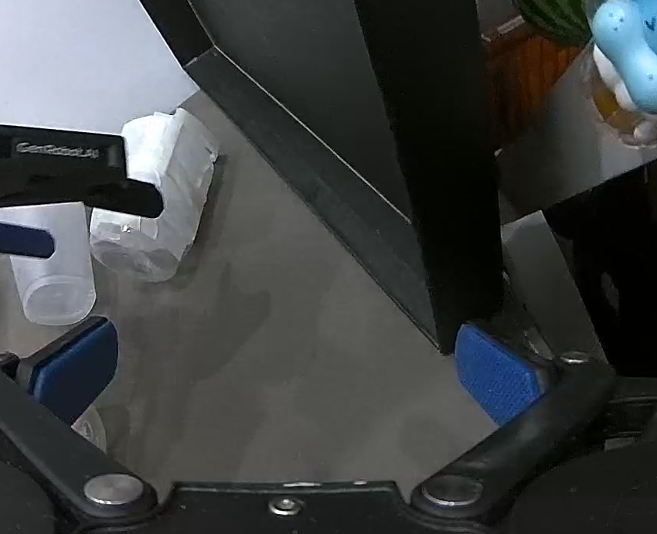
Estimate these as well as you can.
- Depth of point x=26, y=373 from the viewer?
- That's 0.096 meters.
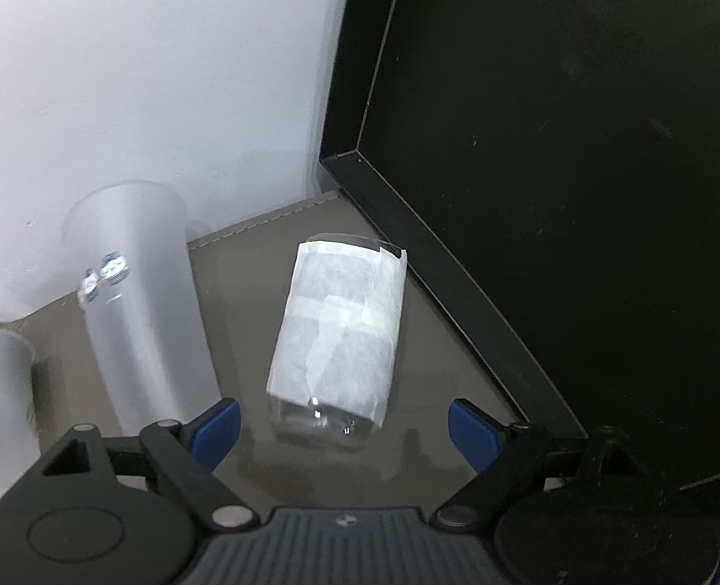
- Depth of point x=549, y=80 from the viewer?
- That's 0.150 meters.
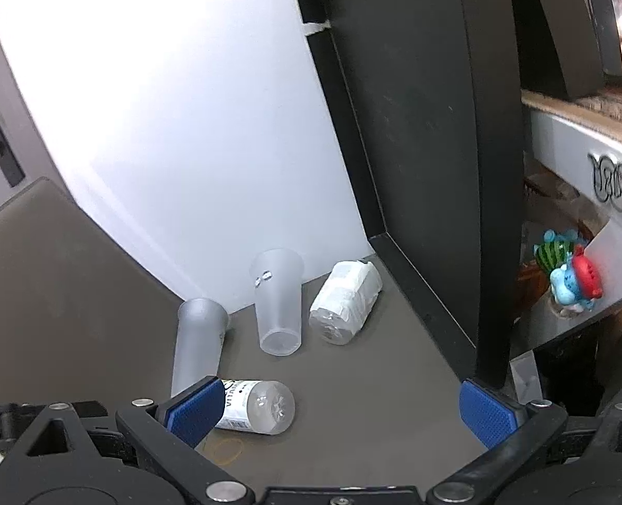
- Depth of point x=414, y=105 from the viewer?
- That's 0.333 meters.
